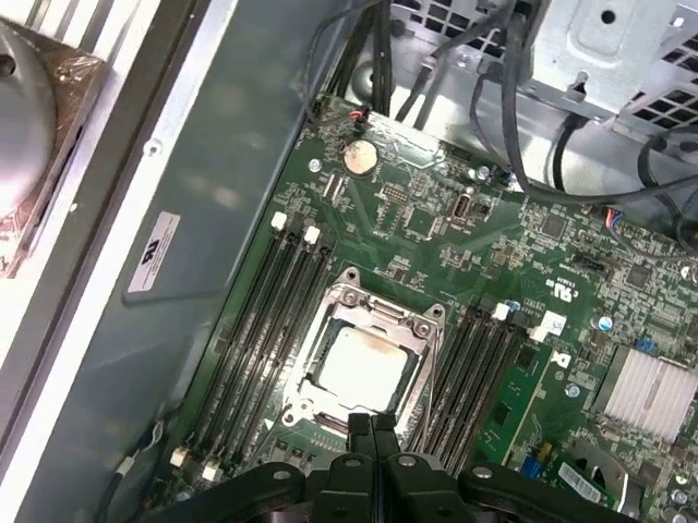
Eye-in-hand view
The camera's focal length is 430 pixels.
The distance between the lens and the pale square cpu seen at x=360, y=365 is 25 cm.
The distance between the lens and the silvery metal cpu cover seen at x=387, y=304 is 25 cm.
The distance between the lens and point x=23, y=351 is 11 cm.
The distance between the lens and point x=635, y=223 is 26 cm.
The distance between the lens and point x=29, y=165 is 27 cm.
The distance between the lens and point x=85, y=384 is 14 cm.
